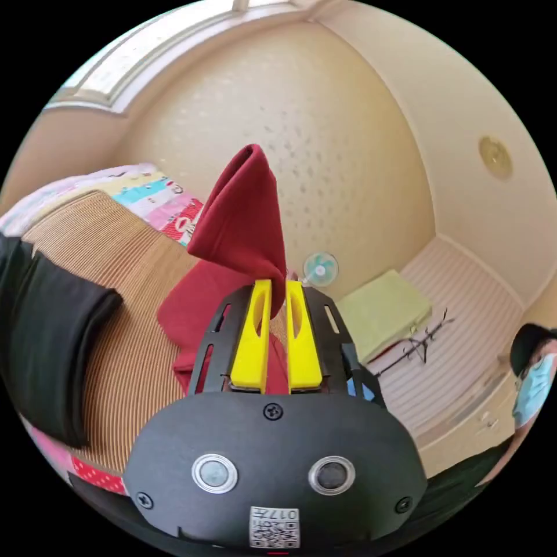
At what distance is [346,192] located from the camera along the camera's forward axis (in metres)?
1.587

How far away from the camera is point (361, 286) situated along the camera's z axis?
2.569 meters

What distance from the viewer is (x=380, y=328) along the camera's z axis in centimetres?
205.0

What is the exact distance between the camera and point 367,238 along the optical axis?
6.557ft

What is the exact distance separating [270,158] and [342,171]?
77.2 cm

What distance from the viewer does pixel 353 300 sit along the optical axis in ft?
8.373

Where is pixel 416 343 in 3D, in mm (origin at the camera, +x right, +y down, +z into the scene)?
(2052, 905, 1876)

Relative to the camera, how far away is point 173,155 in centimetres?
103.9

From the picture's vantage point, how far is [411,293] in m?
1.996

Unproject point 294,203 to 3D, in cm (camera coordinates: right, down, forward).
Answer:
(13.9, -84.3, 160.0)

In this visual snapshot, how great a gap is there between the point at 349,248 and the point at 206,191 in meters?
1.832

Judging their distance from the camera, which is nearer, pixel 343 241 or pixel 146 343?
pixel 146 343

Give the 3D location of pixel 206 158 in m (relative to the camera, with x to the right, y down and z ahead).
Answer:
(-0.691, -1.163, 1.158)

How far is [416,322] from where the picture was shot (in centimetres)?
185.3

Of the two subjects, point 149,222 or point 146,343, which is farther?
point 149,222

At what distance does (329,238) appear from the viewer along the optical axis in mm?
1914

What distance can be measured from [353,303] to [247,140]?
8.561ft

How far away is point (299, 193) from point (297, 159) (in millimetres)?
350

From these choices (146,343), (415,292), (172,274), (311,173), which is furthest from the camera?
(415,292)

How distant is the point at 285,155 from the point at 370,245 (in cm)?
161.0

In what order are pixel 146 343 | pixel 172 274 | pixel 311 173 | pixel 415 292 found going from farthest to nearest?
pixel 415 292, pixel 311 173, pixel 172 274, pixel 146 343

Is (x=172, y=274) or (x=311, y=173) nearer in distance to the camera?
(x=172, y=274)

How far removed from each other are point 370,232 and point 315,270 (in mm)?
981
